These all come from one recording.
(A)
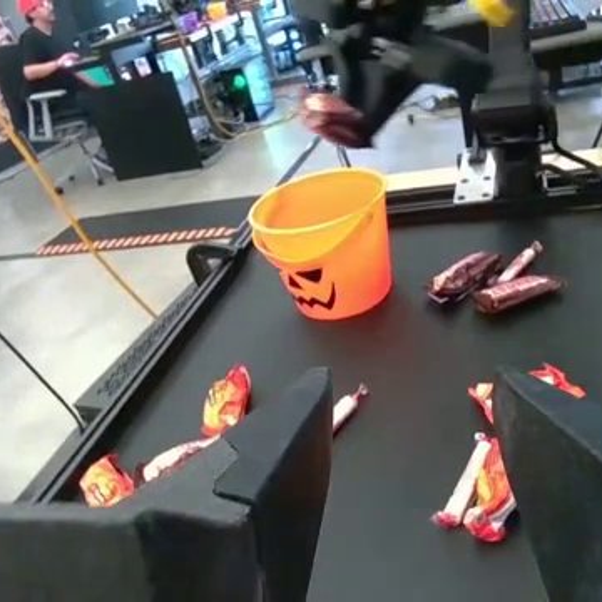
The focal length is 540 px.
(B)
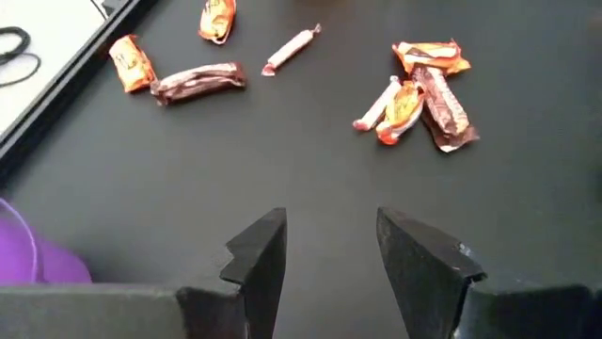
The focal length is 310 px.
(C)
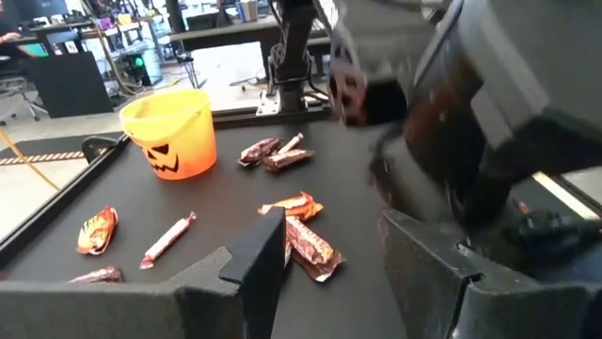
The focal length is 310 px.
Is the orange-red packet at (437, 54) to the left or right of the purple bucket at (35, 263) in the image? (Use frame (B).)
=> Right.
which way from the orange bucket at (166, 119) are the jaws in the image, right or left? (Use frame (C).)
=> Right.
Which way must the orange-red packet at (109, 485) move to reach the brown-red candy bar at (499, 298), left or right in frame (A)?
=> Right.
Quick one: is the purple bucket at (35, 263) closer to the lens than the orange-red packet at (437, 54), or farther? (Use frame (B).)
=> Closer.
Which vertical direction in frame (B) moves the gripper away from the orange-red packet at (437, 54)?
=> Down.
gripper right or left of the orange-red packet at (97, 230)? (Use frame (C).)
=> Right.
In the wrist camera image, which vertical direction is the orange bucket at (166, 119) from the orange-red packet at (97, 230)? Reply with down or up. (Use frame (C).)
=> Up.
